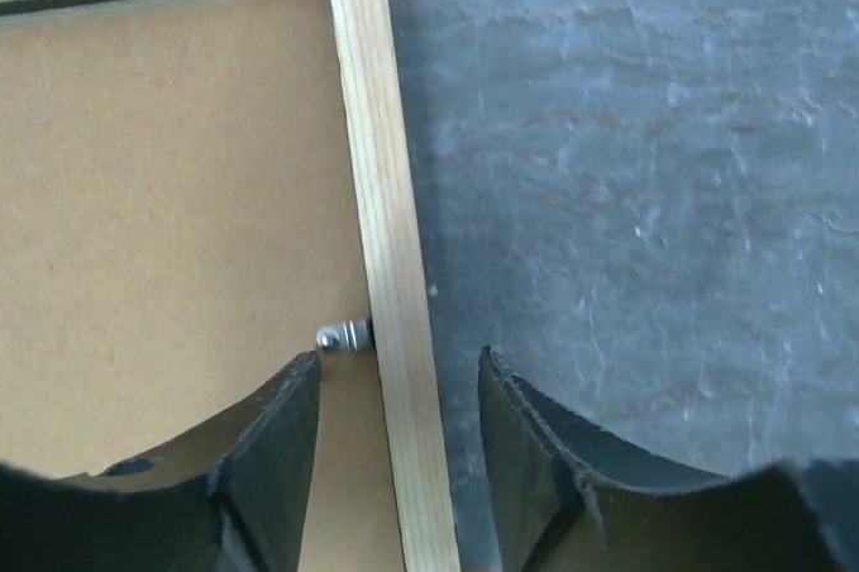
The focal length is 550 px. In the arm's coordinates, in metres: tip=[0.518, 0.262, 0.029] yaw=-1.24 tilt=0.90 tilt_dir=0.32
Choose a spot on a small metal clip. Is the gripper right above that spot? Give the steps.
Small metal clip: at (346, 337)
Going straight down, the gripper lands at: (398, 363)
Gap right in the image ≈ -0.014 m
Gap up in the image ≈ 0.007 m
Image right, in the arm's axes = (cos(yaw), sin(yaw)) = (cos(-1.24), sin(-1.24)) = (0.325, -0.946)
Image up, in the arm's axes = (-sin(yaw), cos(yaw)) = (0.946, 0.325)
Move = gap right * image right + gap up * image up = -0.014 * (0.325, -0.946) + 0.007 * (0.946, 0.325) = (0.002, 0.016) m
Target = tip + move = (0.518, 0.262) + (0.002, 0.016) = (0.520, 0.278) m
Distance to move = sqrt(0.002^2 + 0.016^2) = 0.016 m
Lined up (within 0.02 m)? 0.016 < 0.02, so yes
